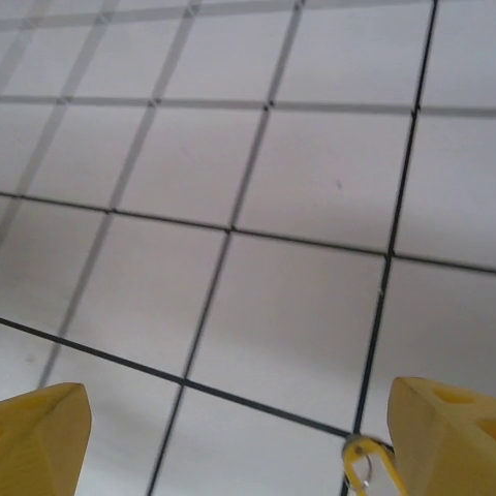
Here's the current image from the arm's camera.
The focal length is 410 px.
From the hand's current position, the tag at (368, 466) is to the right.
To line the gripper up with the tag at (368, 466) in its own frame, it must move 110 mm down.
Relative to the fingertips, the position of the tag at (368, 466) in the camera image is lower.
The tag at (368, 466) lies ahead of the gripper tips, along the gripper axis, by 63 mm.
